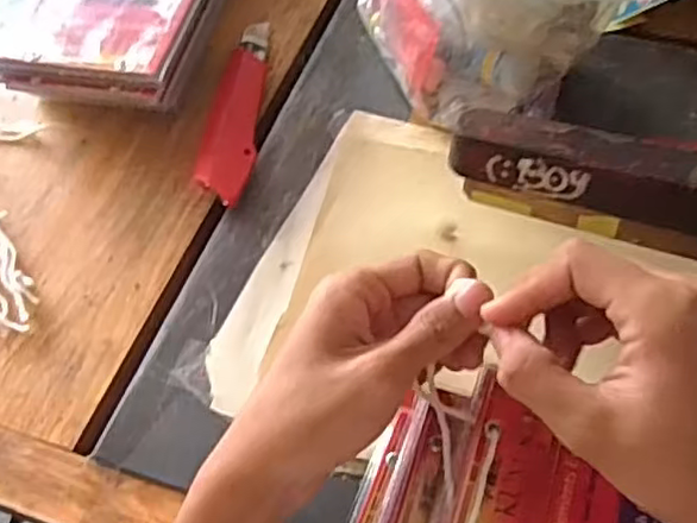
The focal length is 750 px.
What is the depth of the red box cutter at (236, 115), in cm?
48.2
